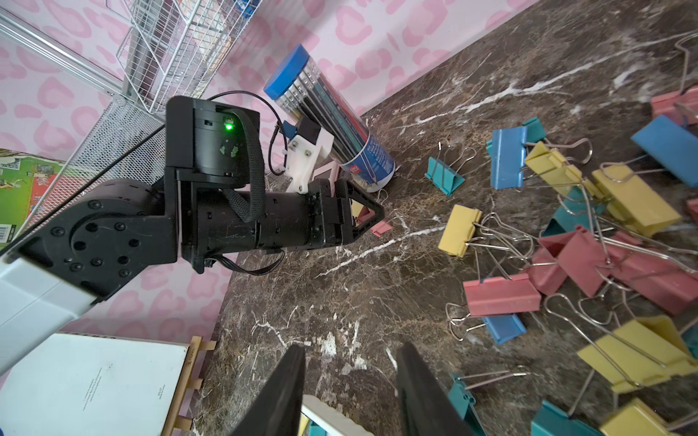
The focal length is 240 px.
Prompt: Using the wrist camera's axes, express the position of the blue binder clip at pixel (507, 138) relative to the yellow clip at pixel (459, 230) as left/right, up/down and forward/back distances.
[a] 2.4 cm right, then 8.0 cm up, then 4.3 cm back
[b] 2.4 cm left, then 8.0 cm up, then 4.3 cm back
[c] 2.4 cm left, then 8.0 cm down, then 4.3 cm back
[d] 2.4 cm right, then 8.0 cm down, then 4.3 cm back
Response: a

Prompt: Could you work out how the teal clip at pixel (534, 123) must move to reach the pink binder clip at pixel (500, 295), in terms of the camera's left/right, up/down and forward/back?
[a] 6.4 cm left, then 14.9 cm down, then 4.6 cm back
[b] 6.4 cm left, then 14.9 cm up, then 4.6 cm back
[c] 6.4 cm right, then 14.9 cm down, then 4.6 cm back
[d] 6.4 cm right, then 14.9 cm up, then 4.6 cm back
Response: a

